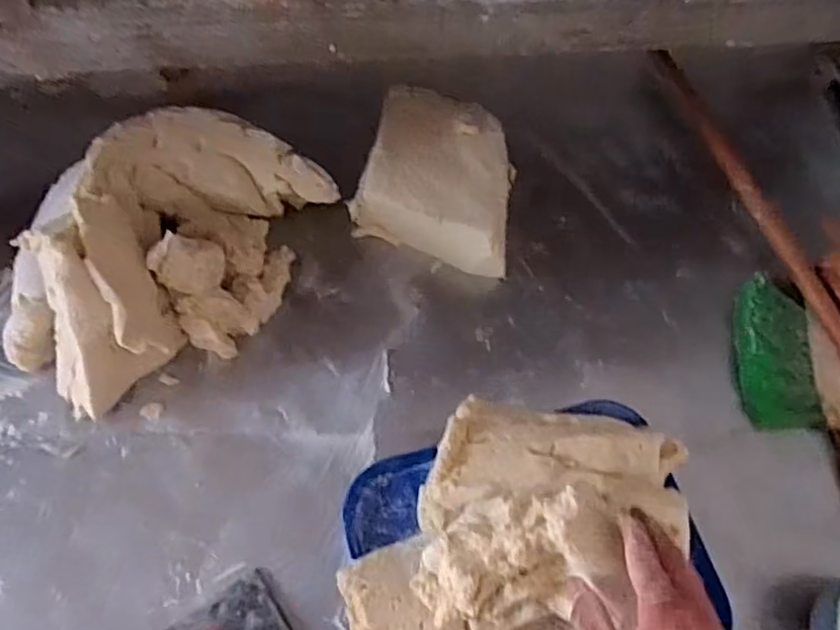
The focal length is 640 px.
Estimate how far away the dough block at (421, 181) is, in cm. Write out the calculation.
Opposite edges: (346, 203), (506, 255)
Actual size ≈ 20.8 cm
Apparent size = √((506 − 346)² + (255 − 203)²) = 168 px
Depth = focal length × actual size / apparent size = 640 × 20.8 / 168 = 79.2 cm
